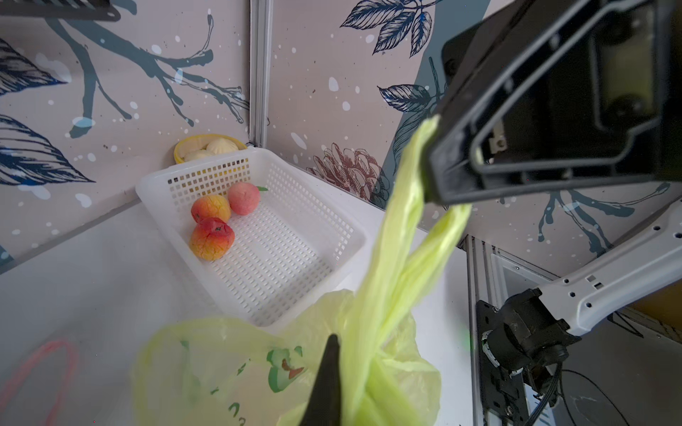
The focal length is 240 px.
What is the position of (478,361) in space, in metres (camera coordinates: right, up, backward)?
(0.248, -0.255, -0.425)

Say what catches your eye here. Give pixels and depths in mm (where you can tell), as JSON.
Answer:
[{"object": "yellow bowl", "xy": [206, 147]}, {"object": "white basket", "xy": [313, 236], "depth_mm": 524}]

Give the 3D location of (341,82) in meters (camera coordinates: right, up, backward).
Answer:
(0.005, 0.311, -0.632)

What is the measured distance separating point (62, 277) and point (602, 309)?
75.3cm

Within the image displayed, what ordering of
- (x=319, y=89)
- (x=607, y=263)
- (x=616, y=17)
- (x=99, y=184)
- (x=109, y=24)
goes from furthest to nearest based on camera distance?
(x=319, y=89) → (x=99, y=184) → (x=109, y=24) → (x=607, y=263) → (x=616, y=17)

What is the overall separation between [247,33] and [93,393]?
0.743m

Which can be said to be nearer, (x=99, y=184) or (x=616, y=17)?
(x=616, y=17)

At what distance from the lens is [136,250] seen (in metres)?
0.421

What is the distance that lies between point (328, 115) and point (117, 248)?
21.60 inches

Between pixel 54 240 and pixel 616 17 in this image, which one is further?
pixel 54 240

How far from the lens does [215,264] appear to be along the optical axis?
1.425ft

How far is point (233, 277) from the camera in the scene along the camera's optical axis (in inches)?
16.68

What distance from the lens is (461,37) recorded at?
0.111 m

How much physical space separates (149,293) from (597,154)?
503 millimetres

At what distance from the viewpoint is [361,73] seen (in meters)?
0.603

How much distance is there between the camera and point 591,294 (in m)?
0.309

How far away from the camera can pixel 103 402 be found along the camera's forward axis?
279mm

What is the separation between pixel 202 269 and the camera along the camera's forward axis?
316mm
